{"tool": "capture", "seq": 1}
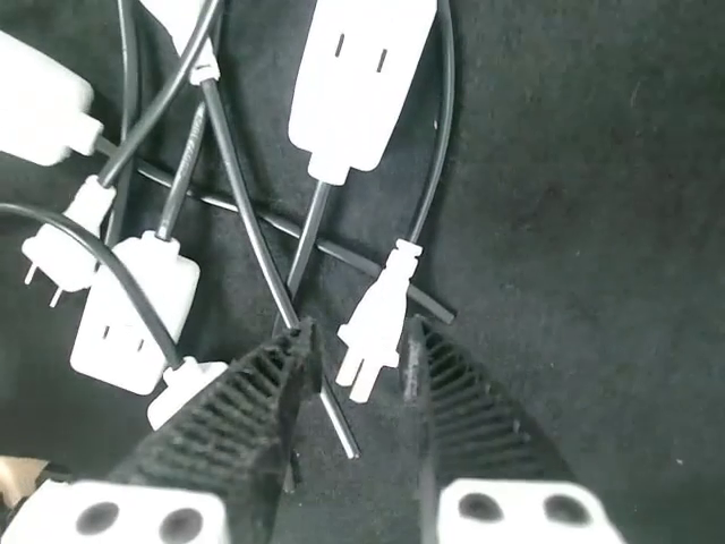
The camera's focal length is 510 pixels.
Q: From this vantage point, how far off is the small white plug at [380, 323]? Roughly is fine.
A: Depth: 16 cm.
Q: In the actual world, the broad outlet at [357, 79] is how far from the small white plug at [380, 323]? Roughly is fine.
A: Around 7 cm, point to point.
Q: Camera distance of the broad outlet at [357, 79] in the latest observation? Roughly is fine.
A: 14 cm or so.
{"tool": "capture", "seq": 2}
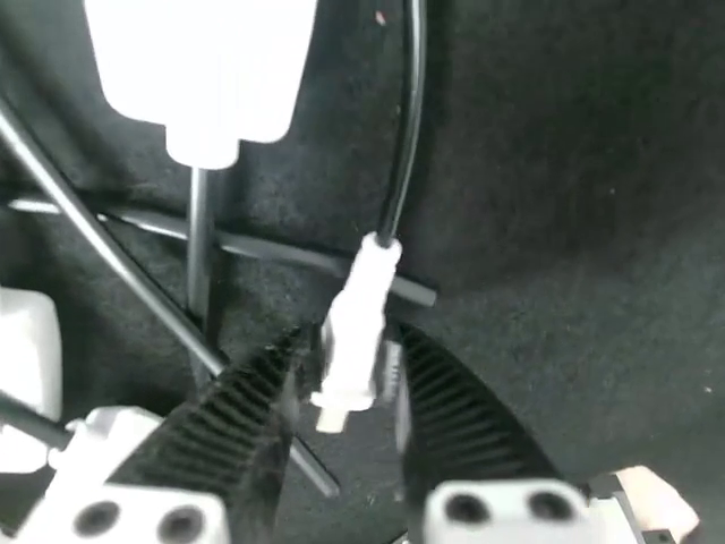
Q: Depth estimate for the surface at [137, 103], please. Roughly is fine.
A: Roughly 8 cm from the viewpoint.
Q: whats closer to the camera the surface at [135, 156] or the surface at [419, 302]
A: The nearer one is the surface at [135, 156].
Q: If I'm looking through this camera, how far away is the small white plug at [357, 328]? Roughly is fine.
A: That's 11 cm.
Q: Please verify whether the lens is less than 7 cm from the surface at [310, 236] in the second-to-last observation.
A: No
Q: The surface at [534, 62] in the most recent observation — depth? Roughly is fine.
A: 9 cm or so.
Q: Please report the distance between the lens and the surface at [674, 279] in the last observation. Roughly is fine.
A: Approximately 13 cm.
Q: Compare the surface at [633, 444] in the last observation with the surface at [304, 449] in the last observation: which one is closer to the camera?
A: The surface at [304, 449] in the last observation.
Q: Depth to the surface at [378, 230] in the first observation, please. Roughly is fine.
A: Its depth is about 17 cm.
